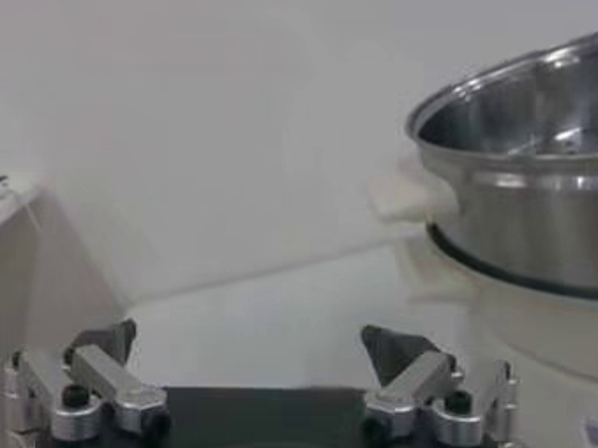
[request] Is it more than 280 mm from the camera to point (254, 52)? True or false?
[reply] true
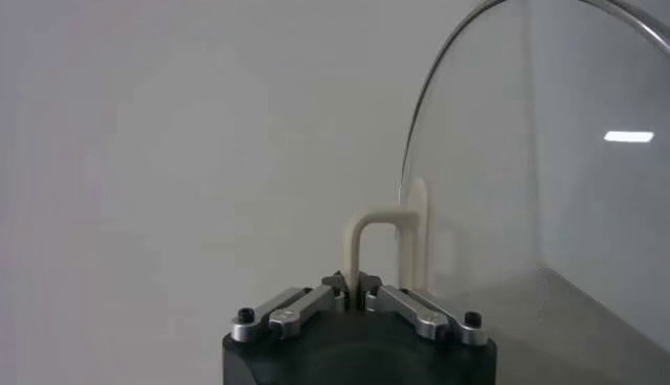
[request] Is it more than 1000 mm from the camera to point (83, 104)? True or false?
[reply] false
